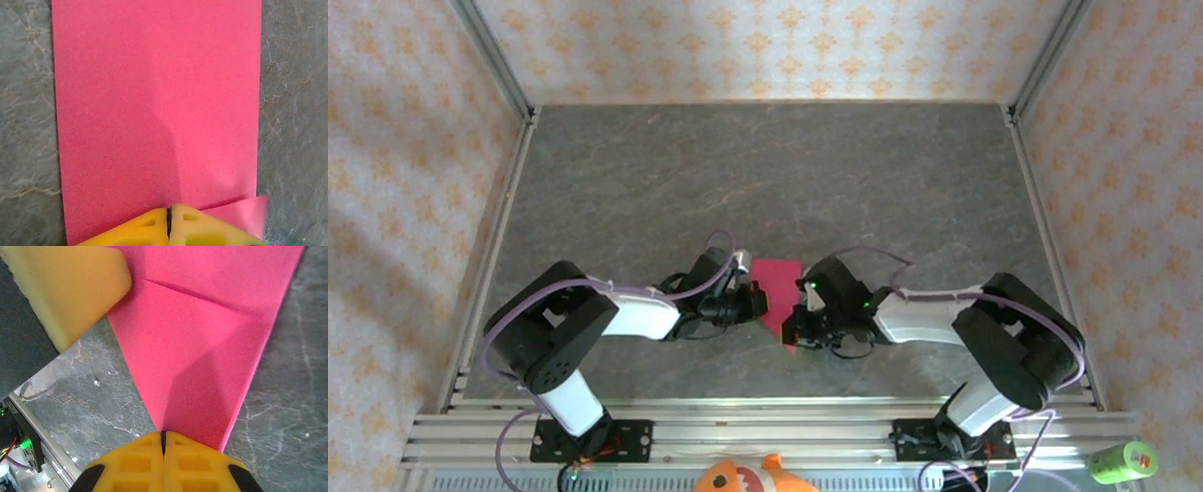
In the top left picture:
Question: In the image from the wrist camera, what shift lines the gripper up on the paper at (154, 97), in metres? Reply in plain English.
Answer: The move is 0.007 m left and 0.041 m up.

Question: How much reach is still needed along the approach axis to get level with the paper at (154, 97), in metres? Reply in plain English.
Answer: About 0.015 m, forward only.

